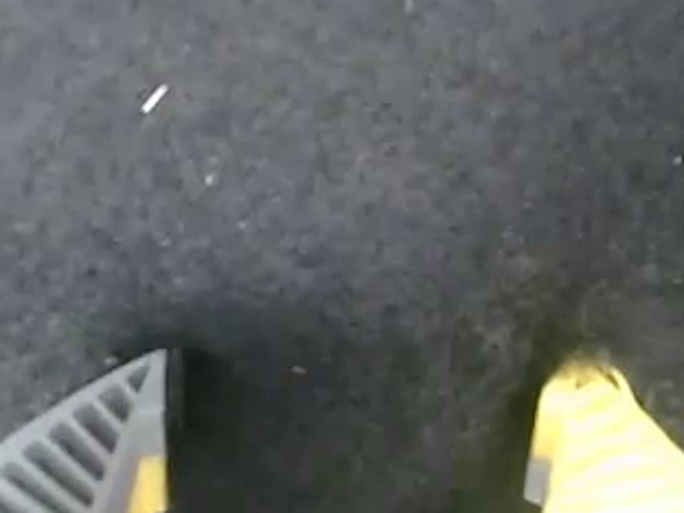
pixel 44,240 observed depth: 9.8cm.
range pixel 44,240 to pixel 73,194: 0.6cm.
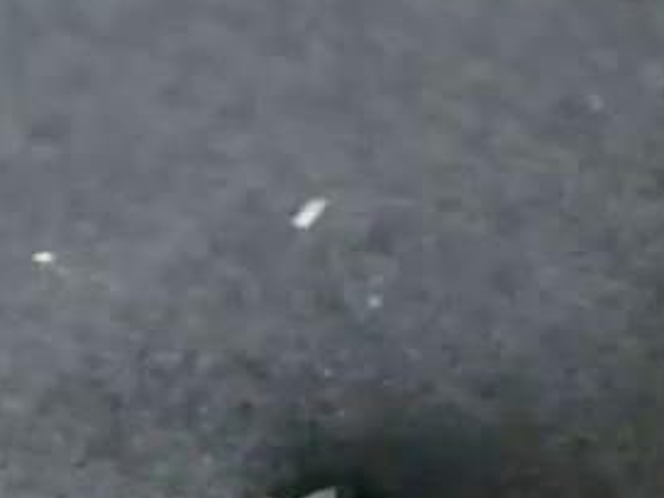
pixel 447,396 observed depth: 10.0cm.
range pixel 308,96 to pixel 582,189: 2.4cm.
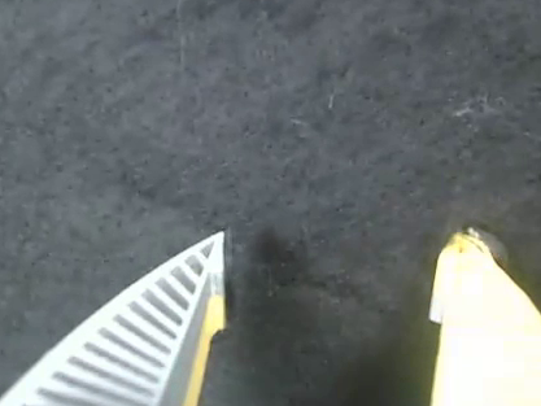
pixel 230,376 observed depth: 13.5cm.
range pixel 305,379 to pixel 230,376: 1.7cm.
